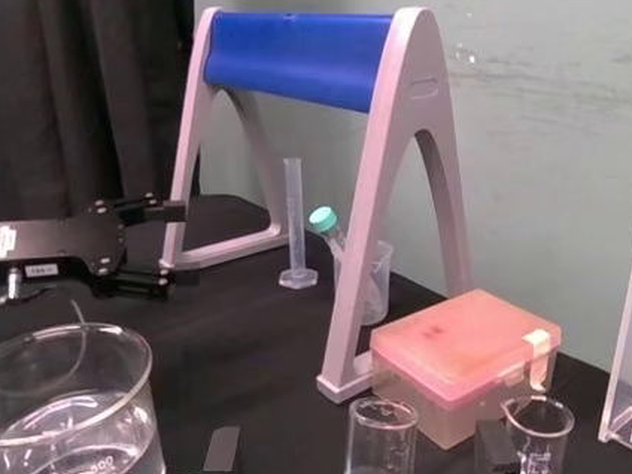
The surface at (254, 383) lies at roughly 46.4cm from the camera.
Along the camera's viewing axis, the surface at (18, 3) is 103.5cm out.
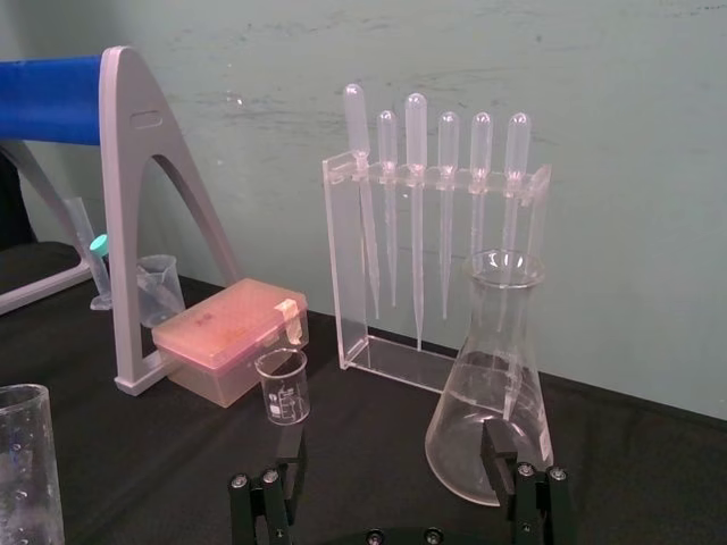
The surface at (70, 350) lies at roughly 46.3cm from the camera.
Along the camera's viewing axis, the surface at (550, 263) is 60.3cm out.
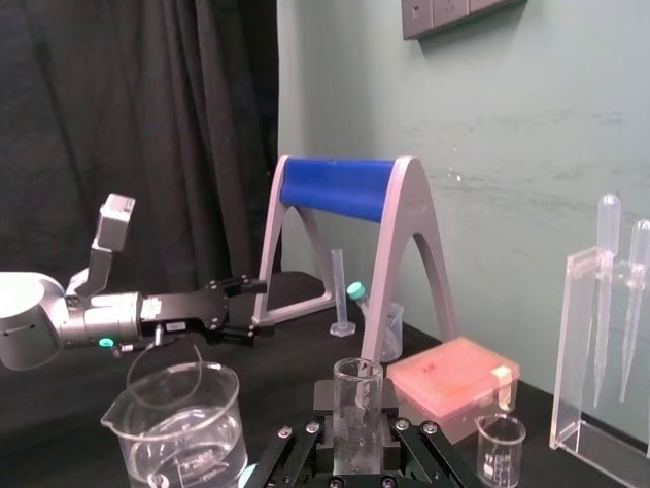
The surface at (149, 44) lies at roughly 110.7cm from the camera.
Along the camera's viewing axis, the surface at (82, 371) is 58.6cm out.
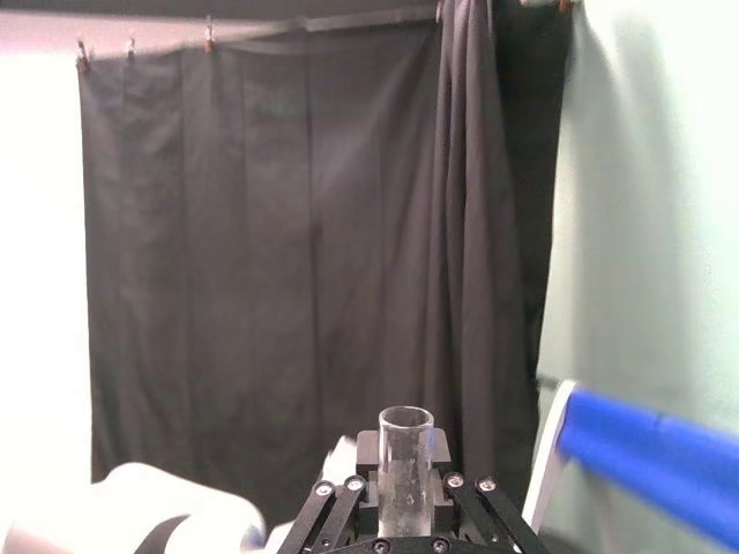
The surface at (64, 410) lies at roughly 135.5cm from the camera.
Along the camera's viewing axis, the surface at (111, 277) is 127.5cm out.
